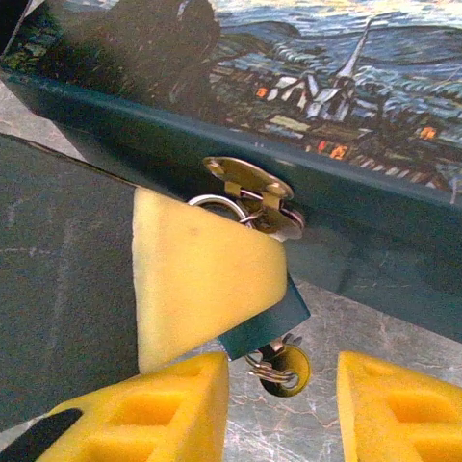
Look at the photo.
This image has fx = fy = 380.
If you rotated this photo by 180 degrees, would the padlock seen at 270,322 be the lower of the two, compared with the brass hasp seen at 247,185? no
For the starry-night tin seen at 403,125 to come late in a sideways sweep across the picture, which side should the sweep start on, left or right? left
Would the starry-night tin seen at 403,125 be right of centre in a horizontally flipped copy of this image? no
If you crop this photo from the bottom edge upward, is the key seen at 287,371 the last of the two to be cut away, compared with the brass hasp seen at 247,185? no
